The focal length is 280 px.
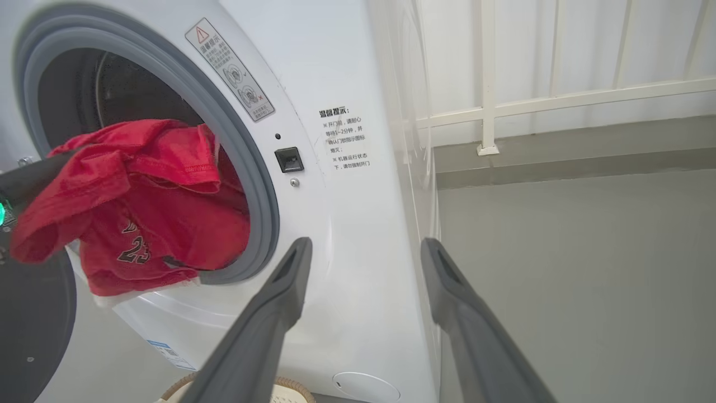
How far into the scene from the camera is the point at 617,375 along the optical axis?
0.39 m

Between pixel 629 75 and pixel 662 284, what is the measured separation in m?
0.59

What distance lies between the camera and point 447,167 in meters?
0.88

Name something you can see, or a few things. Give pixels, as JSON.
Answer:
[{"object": "washing machine door", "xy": [33, 330]}]

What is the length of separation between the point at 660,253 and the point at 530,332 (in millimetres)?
360

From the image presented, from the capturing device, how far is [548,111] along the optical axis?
87.6cm

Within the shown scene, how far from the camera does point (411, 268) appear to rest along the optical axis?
24.0 cm

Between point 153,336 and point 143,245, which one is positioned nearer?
point 143,245

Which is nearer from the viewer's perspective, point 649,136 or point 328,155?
point 328,155

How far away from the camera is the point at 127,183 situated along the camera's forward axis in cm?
22.1

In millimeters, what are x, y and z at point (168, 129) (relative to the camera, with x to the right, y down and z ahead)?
(-184, -71, 256)

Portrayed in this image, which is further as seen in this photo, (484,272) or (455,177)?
(455,177)

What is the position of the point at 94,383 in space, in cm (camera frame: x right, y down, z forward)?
(-61.9, 41.9, 59.6)

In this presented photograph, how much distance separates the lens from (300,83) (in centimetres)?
17.5

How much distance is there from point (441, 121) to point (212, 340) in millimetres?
817

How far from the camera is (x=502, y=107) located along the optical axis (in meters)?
0.82

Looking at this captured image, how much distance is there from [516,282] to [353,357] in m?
0.41

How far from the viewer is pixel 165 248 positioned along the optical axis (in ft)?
0.95
